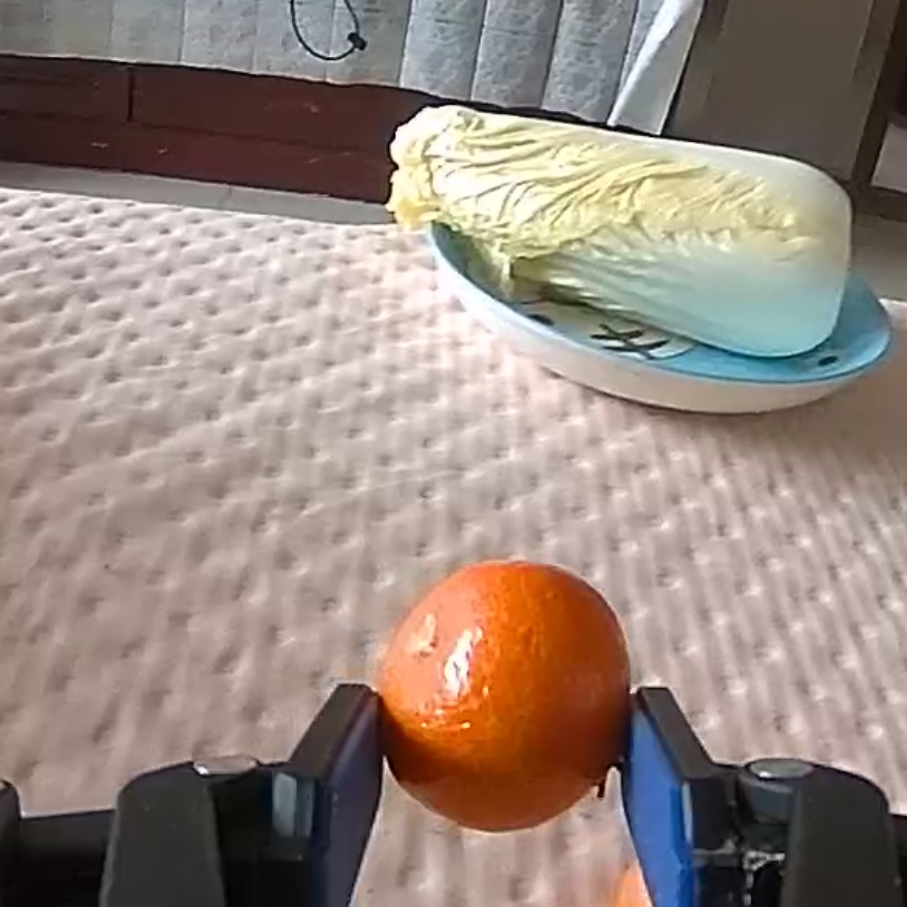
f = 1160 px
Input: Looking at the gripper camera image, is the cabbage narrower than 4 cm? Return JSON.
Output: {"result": false}
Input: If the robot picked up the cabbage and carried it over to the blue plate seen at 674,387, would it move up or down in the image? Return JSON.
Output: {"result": "down"}
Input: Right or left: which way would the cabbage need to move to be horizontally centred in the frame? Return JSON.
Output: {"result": "left"}
